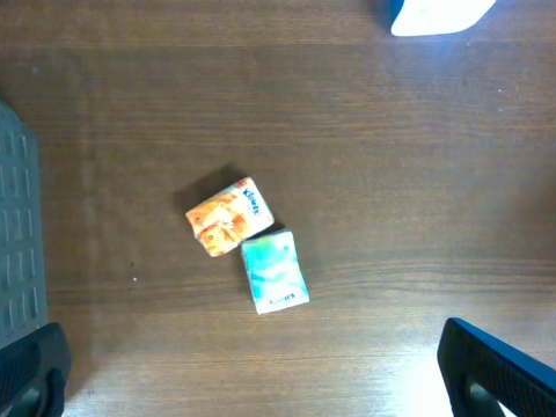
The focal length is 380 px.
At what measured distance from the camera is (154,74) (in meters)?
0.386

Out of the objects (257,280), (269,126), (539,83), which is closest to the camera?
(257,280)

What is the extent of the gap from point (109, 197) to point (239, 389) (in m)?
0.248

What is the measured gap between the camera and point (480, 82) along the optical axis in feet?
1.376

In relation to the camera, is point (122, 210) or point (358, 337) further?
point (358, 337)

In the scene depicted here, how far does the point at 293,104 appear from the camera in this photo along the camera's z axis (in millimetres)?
400

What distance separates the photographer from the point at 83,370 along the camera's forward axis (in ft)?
1.263

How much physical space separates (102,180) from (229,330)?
0.683 ft

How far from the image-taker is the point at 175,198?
39.1 cm

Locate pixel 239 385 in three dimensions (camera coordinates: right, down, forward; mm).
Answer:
(-42, 191, 402)

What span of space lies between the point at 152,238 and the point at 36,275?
0.118 metres

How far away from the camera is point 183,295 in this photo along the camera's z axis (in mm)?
394

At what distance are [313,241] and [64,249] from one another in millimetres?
262

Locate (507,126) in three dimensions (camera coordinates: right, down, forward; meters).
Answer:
(0.251, -0.089, 0.424)

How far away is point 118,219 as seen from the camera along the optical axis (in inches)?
15.16

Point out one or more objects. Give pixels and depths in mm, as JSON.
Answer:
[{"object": "orange pack", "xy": [228, 217], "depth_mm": 372}]

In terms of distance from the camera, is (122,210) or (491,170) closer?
(122,210)

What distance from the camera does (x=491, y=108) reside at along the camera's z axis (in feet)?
1.382
